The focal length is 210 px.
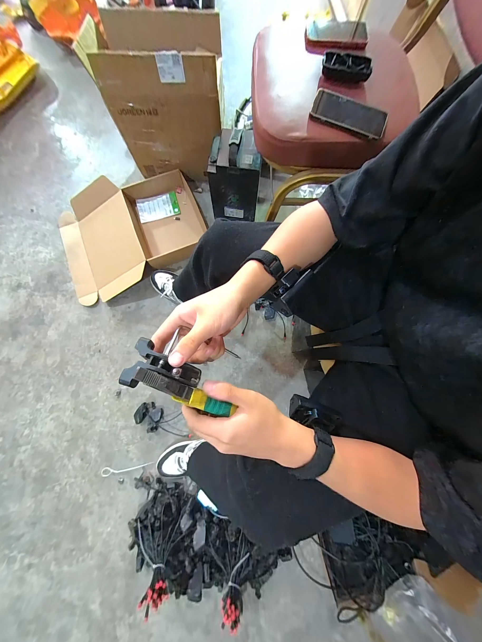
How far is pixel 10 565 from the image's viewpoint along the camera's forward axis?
2.260ft

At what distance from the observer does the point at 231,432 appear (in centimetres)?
22.6

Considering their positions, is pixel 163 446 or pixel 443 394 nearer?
pixel 443 394

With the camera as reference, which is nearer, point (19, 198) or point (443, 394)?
point (443, 394)

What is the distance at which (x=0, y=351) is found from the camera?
0.81 metres

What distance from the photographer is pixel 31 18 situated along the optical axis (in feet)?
3.60

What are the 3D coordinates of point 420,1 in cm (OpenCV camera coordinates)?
(63.3, -112.8, 73.2)

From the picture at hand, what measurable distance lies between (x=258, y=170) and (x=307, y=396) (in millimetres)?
831

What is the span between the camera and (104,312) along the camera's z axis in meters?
0.85

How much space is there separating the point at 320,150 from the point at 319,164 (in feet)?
0.10

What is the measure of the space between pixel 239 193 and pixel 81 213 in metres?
0.73

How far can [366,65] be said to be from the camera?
0.46 m

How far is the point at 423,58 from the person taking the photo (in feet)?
2.89

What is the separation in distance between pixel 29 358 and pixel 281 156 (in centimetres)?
111.9

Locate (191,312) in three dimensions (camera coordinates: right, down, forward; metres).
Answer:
(-0.057, -0.010, 0.238)

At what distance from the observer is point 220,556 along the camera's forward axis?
24.73 inches

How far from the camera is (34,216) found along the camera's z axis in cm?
94.7

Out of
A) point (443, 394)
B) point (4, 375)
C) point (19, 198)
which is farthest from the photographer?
point (19, 198)

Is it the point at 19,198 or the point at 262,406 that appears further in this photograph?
the point at 19,198

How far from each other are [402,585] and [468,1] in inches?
50.93

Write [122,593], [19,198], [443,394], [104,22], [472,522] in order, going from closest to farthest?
[472,522] → [443,394] → [104,22] → [122,593] → [19,198]

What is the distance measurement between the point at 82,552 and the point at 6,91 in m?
2.06

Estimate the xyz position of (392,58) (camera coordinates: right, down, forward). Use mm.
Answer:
(347, -603, 476)
